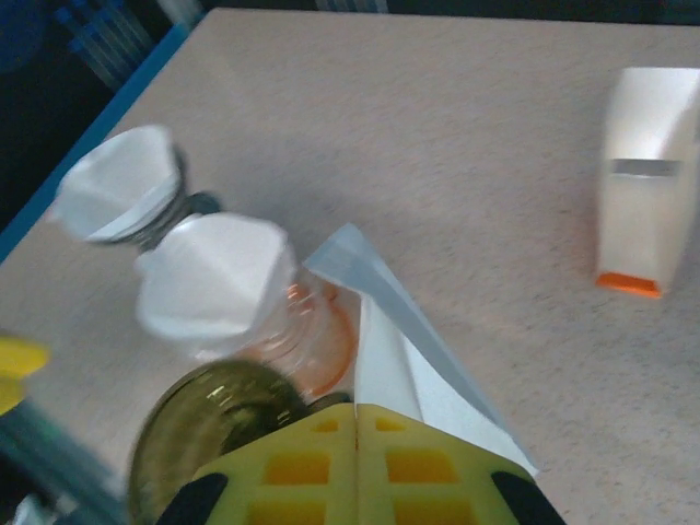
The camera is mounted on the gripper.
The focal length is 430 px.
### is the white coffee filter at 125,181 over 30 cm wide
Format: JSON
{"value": false}

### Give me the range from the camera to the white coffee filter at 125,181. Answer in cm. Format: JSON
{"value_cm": 37.3}

